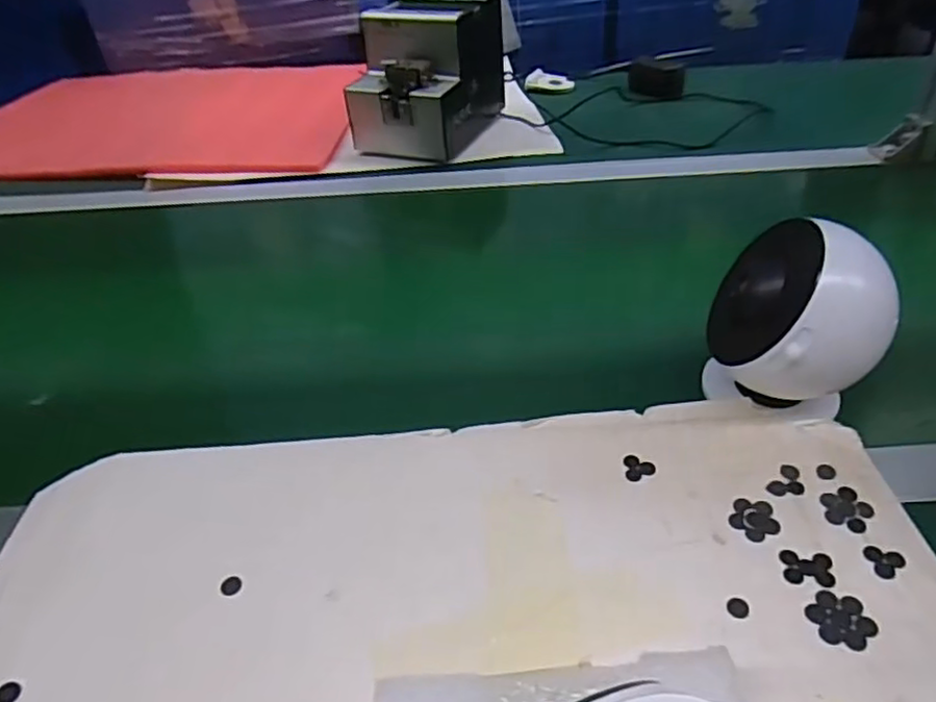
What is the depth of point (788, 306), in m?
0.372
